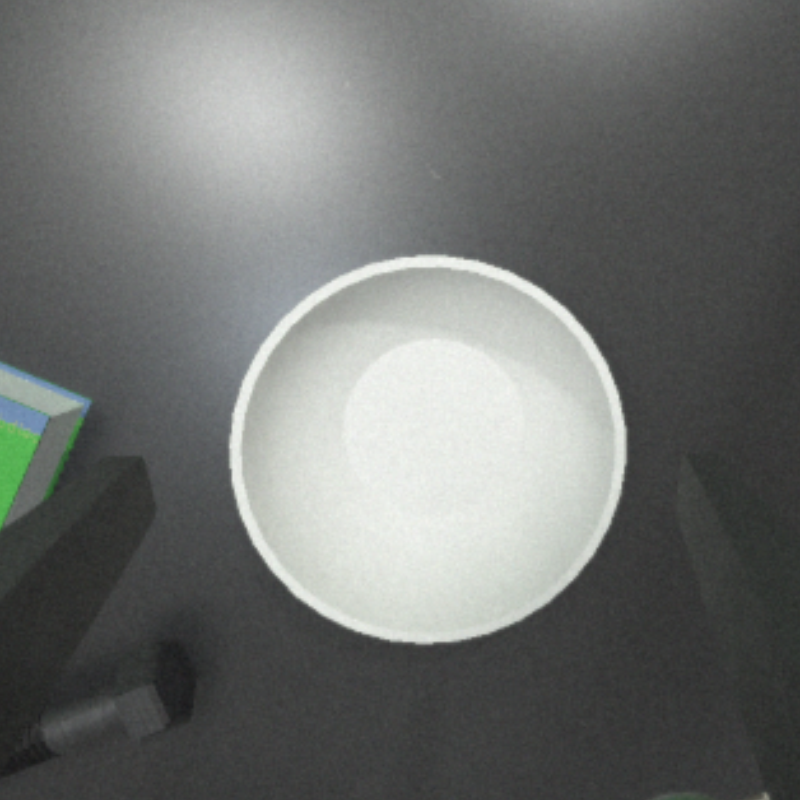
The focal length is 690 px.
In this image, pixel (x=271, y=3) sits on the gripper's left.
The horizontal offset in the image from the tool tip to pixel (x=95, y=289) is 118 millimetres to the left.
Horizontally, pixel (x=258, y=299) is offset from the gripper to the left.
